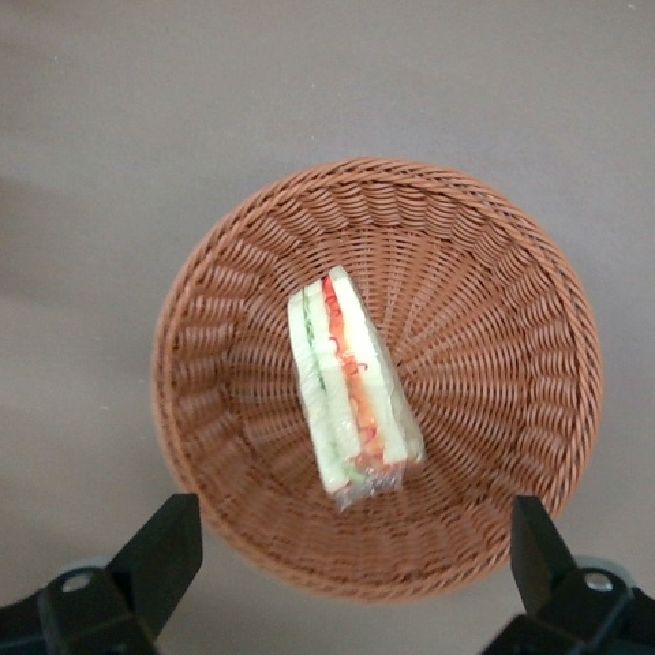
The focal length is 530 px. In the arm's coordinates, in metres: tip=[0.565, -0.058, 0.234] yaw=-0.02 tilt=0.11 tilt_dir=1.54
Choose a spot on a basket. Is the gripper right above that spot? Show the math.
Basket: at (532, 355)
Going straight down, the gripper lands at: (375, 422)
Gap right in the picture ~ 0.110 m
Gap up in the picture ~ 0.024 m
Picture right, in the arm's axes = (cos(yaw), sin(yaw)) = (cos(-0.02), sin(-0.02)) = (1.000, -0.020)
Picture up, in the arm's axes = (-sin(yaw), cos(yaw)) = (0.020, 1.000)
Move = gap right * picture right + gap up * picture up = 0.110 * (1.000, -0.020) + 0.024 * (0.020, 1.000) = (0.110, 0.022) m
Goal = tip + move = (0.565, -0.058) + (0.110, 0.022) = (0.675, -0.036) m
Distance to move = sqrt(0.110**2 + 0.022**2) = 0.112 m
Lined up (within 0.02 m)? 0.112 >= 0.02, so no
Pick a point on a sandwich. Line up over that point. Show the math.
Sandwich: at (352, 396)
Going straight down, the gripper lands at: (375, 422)
Gap right in the picture ~ -0.012 m
Gap up in the picture ~ 0.012 m
Picture right, in the arm's axes = (cos(yaw), sin(yaw)) = (cos(-0.02), sin(-0.02)) = (1.000, -0.020)
Picture up, in the arm's axes = (-sin(yaw), cos(yaw)) = (0.020, 1.000)
Move = gap right * picture right + gap up * picture up = -0.012 * (1.000, -0.020) + 0.012 * (0.020, 1.000) = (-0.012, 0.012) m
Goal = tip + move = (0.565, -0.058) + (-0.012, 0.012) = (0.553, -0.046) m
Distance to move = sqrt((-0.012)**2 + 0.012**2) = 0.017 m
Lined up to begin with (within 0.02 m)? 0.017 < 0.02, so yes
